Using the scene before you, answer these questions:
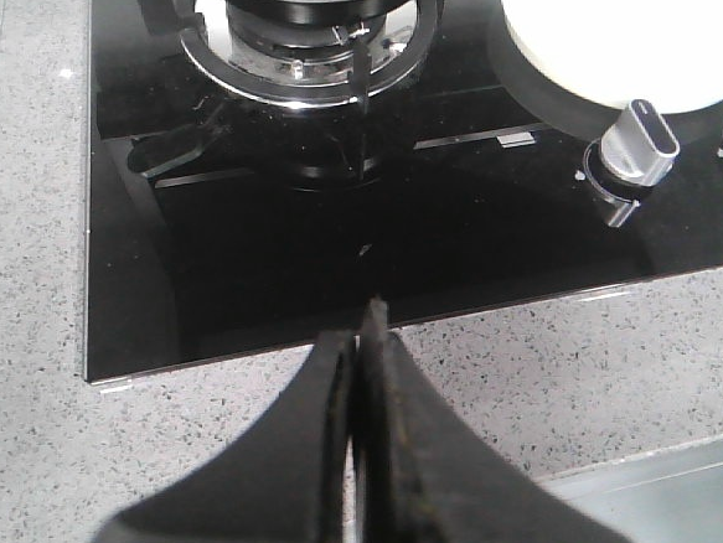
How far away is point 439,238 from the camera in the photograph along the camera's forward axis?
339 millimetres

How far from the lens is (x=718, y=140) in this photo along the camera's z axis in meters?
0.379

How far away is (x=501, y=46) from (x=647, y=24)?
10.3 cm

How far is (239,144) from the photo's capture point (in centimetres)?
36.6

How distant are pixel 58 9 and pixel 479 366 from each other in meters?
0.374

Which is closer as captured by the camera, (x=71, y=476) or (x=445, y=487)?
(x=445, y=487)

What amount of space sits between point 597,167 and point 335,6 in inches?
7.00

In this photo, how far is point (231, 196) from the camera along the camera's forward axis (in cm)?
34.8

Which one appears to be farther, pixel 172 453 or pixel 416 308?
pixel 416 308

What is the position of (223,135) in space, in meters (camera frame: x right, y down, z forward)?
(-0.084, -0.083, 0.369)

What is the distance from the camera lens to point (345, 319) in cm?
31.5

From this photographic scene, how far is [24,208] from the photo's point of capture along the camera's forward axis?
1.123 ft

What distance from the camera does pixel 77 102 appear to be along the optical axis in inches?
14.96

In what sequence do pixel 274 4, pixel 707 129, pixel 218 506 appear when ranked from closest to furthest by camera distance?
pixel 218 506
pixel 274 4
pixel 707 129

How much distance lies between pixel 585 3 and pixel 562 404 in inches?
11.56

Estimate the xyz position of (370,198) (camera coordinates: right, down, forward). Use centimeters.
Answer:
(0.5, -4.2, 35.0)

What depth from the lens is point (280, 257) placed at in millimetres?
330

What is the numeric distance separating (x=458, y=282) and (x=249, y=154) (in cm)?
14.6

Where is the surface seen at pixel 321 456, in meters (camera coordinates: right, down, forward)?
(-0.004, 0.020, 0.069)

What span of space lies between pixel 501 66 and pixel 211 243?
22.7cm

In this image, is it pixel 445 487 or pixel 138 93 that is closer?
pixel 445 487

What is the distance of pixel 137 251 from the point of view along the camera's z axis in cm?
33.0

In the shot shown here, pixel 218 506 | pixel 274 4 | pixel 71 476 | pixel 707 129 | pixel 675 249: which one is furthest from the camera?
pixel 707 129
